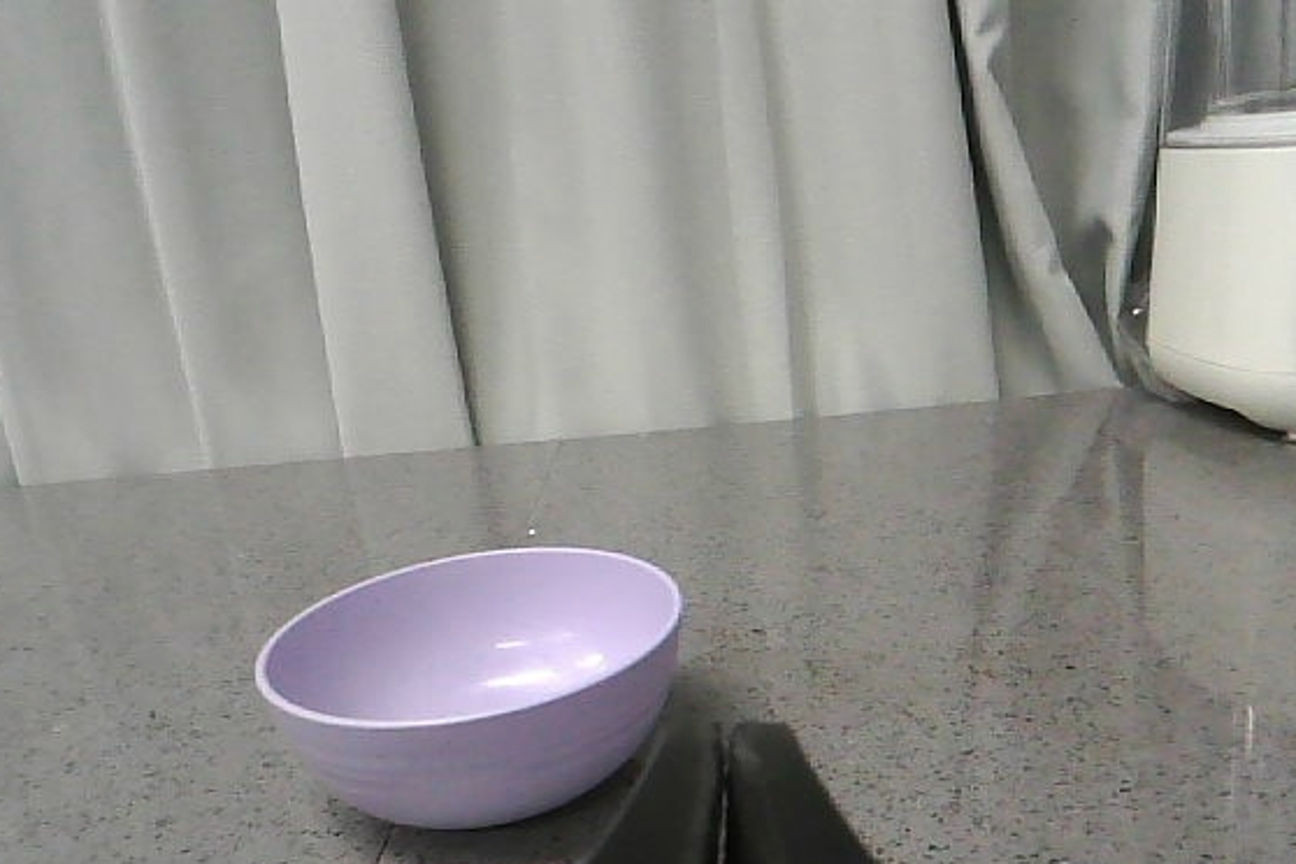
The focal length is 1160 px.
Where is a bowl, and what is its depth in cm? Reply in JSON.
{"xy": [463, 690], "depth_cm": 41.8}
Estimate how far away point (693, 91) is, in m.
0.778
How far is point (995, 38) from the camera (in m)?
0.749
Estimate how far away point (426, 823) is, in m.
0.342
